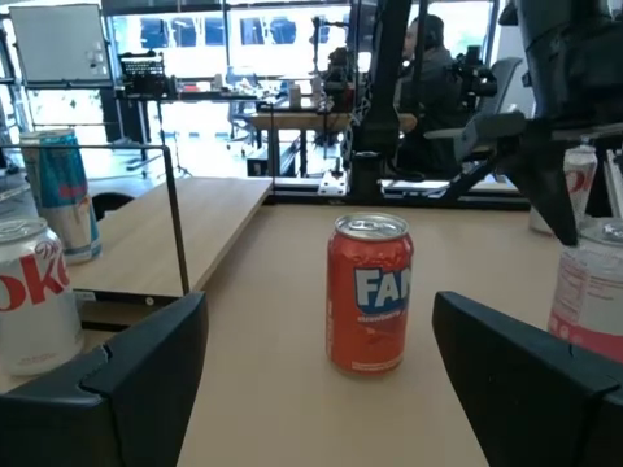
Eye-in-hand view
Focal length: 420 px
> Quick check: the blue can at 55,169 or the red can at 370,244, which is closer to the claw?
red can
> Could you estimate how far the silver Coke can at 14,258 is from the fingertips of the gripper? Use inches. Leave out the unit.
11.3
